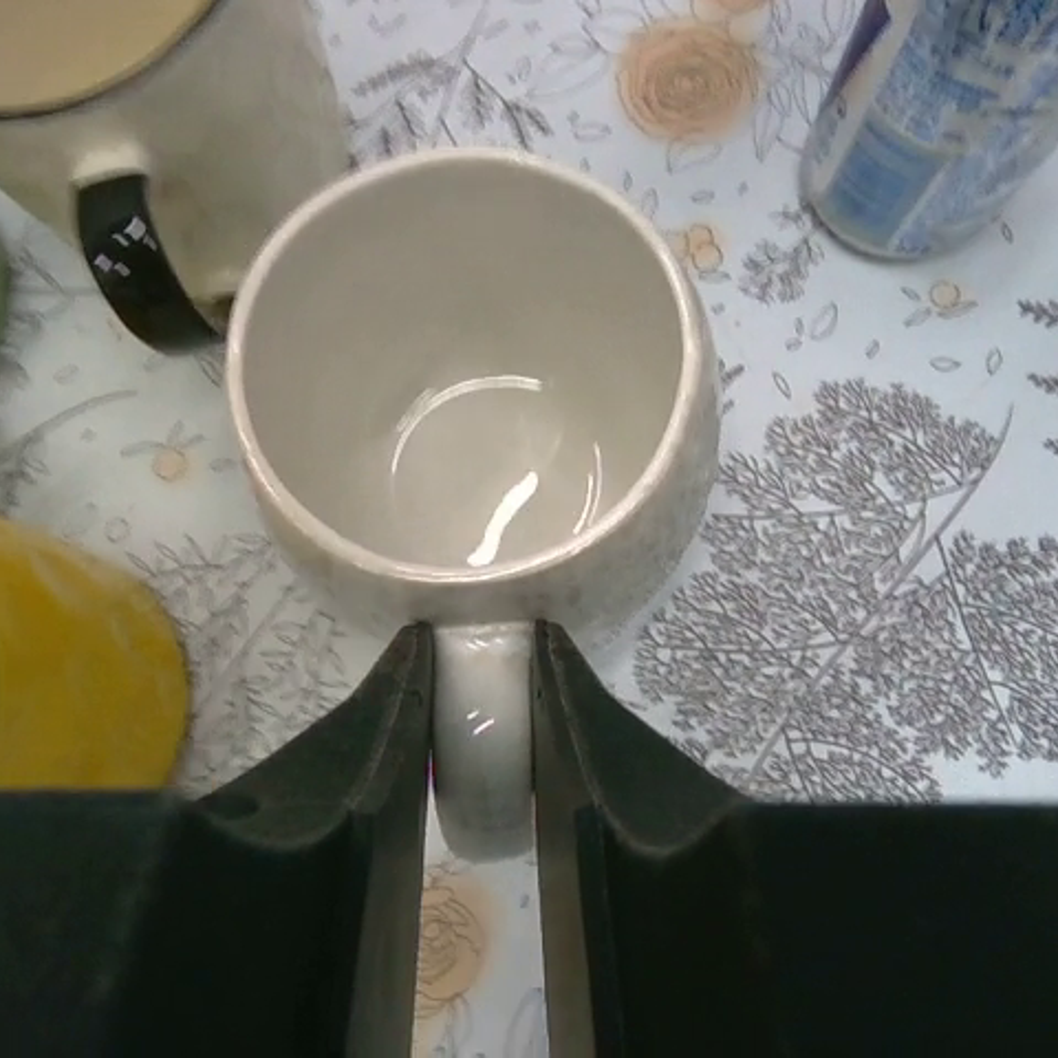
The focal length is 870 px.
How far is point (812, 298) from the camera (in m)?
0.227
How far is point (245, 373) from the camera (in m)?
0.142
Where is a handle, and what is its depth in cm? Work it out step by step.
Position in the image: (481, 739)
Edges: (482, 627), (482, 860)
Size in the image = 860 − 627 = 233 px
True size ≈ 3.9 cm
Depth = focal length × true size ÷ size in the image = 870 × 3.9 ÷ 233 = 14.6 cm
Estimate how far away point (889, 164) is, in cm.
19.4
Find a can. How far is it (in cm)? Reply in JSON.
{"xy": [951, 98], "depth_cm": 16.9}
